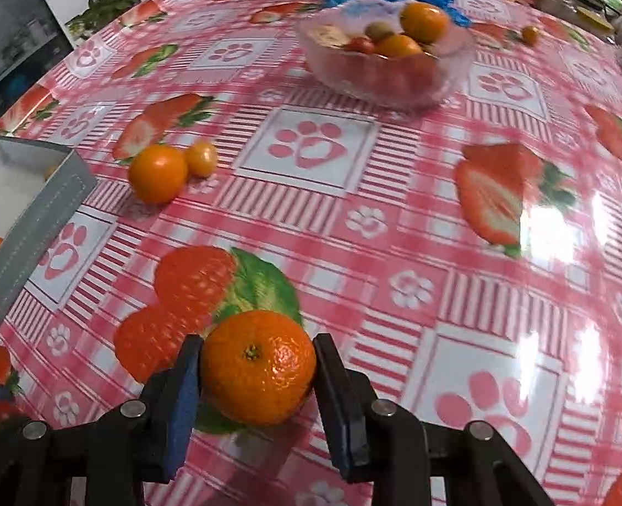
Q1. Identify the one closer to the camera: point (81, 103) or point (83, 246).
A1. point (83, 246)

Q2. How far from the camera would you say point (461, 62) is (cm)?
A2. 16.3 cm

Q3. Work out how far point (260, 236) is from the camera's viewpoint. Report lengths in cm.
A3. 16.4 cm

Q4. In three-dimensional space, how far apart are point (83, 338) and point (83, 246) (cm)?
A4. 6.5 cm

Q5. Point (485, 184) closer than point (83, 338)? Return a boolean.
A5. false

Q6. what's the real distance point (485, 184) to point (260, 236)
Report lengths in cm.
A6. 12.5 cm

